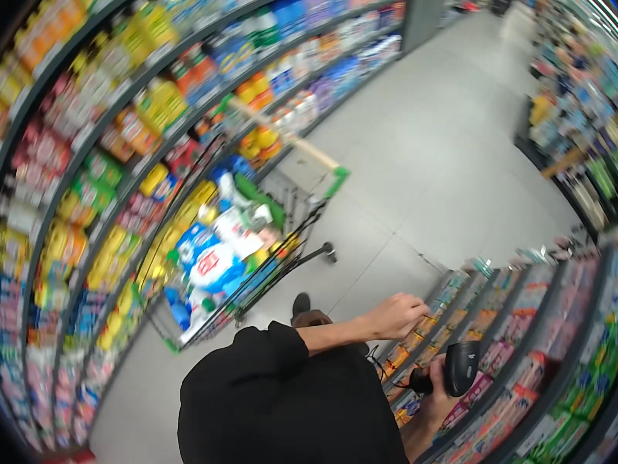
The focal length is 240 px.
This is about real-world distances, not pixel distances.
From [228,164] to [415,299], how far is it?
1162mm

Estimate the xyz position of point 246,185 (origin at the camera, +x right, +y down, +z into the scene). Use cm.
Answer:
(-23.7, -17.6, 87.2)

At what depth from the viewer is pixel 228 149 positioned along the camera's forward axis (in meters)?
1.193

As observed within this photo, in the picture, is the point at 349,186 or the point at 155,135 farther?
the point at 349,186

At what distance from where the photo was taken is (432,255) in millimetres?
1385

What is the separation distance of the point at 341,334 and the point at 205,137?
3.370 feet

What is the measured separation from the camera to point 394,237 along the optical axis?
1.495m

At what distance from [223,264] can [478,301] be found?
3.561 feet

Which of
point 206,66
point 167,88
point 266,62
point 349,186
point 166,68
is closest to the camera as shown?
point 166,68

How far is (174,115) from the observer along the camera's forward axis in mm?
774

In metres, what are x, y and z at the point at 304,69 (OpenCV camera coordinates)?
(-0.042, -0.967, 1.178)

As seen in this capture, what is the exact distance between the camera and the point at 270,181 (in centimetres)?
153.0

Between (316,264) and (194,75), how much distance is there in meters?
1.247

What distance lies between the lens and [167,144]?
32.11 inches

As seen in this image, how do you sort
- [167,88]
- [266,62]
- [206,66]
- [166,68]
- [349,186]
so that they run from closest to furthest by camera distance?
[166,68]
[167,88]
[206,66]
[266,62]
[349,186]

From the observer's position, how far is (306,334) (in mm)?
398

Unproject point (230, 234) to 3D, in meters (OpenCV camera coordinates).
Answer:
(-0.290, 0.011, 0.846)

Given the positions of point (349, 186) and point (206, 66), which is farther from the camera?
point (349, 186)

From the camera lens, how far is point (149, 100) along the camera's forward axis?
637 millimetres

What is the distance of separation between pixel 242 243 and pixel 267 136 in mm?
861

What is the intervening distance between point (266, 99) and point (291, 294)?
3.882 ft

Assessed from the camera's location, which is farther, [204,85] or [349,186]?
[349,186]

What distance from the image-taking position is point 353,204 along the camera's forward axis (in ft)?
5.537
